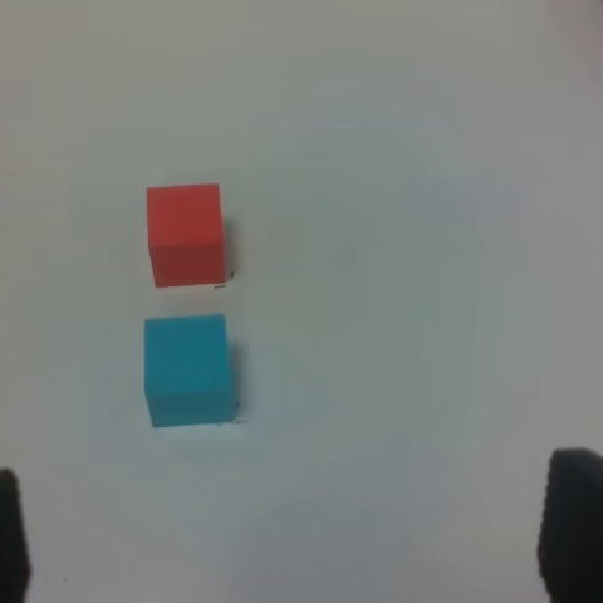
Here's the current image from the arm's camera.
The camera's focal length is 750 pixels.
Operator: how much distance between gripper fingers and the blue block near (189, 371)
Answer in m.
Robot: Roughly 0.240 metres
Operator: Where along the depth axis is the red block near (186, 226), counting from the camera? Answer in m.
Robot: Roughly 0.404 metres
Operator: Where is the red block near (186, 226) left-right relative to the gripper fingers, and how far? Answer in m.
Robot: 0.035 metres left
